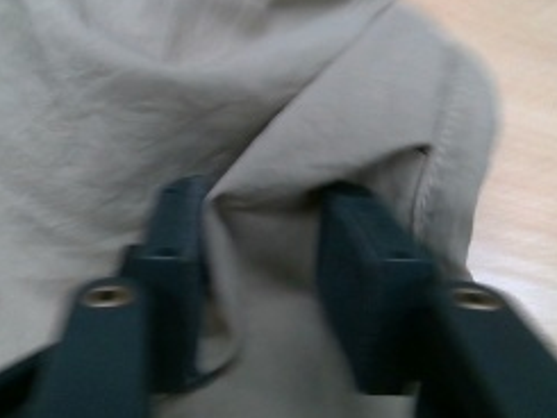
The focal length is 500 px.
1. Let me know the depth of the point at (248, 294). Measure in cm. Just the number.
11.0
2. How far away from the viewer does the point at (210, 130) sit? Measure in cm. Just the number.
13.1
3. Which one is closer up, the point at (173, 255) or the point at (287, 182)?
point at (173, 255)
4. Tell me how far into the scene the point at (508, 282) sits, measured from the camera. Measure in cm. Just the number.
13.6
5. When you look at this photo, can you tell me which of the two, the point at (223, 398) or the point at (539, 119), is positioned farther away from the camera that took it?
point at (539, 119)
